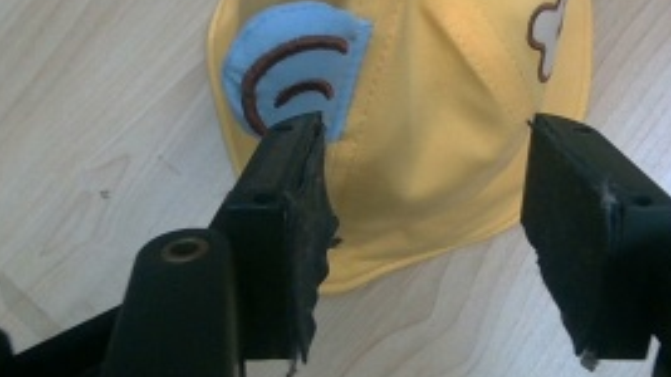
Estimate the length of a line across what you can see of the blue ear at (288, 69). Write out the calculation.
True size ≈ 3.6 cm
Edge pixels: (229, 52), (352, 87)
Size in the image = sqrt((352 - 229)^2 + (87 - 52)^2) = 128 px
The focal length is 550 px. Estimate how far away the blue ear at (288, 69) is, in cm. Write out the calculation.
Depth = focal length * true size / size in the image = 550 * 3.6 / 128 = 15.5 cm
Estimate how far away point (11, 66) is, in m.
0.28
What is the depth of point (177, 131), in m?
0.27
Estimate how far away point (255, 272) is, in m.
0.08
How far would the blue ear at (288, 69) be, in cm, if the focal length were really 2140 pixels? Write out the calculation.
Depth = focal length * true size / size in the image = 2140 * 3.6 / 128 = 60.2 cm
